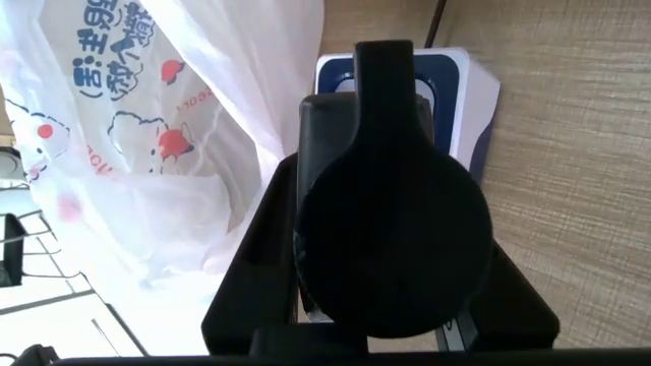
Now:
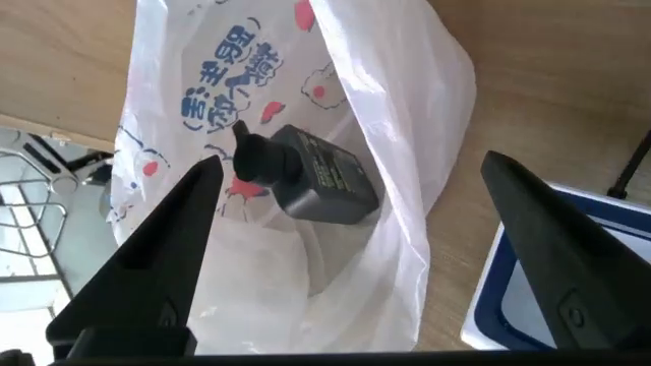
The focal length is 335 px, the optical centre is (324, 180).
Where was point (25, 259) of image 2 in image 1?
[62, 281]
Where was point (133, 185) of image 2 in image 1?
[39, 150]
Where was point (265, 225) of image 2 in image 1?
[193, 175]
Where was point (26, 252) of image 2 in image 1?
[61, 275]
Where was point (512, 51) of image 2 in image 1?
out of view
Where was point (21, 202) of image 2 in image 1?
[46, 232]
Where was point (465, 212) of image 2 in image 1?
hidden
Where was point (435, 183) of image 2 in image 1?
[295, 93]
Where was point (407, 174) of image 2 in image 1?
[237, 81]
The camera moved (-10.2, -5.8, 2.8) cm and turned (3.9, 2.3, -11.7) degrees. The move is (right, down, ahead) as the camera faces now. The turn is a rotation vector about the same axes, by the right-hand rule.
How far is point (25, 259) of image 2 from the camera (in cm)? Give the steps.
Match in image 1: (62, 281)
Lens distortion: small
Corrected for the turn = (62, 281) rotated by (-3.9, -2.3, 11.7) degrees = (16, 250)
Parallax in x = 16 - 25 = -9 px, too small to triangulate
Depth ≈ 251.8 cm
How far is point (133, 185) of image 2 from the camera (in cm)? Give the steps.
Match in image 1: (39, 150)
Lens distortion: small
Corrected for the turn = (39, 150) rotated by (-3.9, -2.3, 11.7) degrees = (28, 112)
Parallax in x = 28 - 133 = -105 px
Pixels from centre = 28 - 324 = -296 px
Depth = (focal length · move right - pixels from centre · move ahead) / parallax = (335 · (-10.2) - (-296) · 2.8) / (-105) = (-3417 - (-828.8)) / (-105) = -2588.2 / (-105) = 24.6 cm
